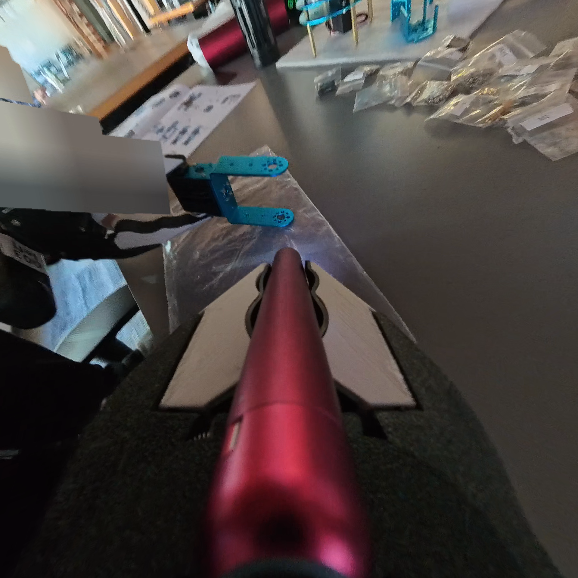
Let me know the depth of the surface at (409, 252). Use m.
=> 0.180m
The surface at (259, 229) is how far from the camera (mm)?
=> 252mm
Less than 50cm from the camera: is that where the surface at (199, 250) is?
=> Yep
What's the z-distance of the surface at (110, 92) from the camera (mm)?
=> 919mm
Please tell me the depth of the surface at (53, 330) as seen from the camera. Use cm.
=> 164.2cm
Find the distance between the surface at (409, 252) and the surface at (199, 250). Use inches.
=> 8.3in
